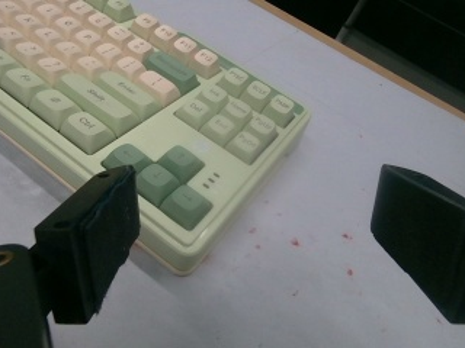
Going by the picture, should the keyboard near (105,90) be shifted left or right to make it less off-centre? right
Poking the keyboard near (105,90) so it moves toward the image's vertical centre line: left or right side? left
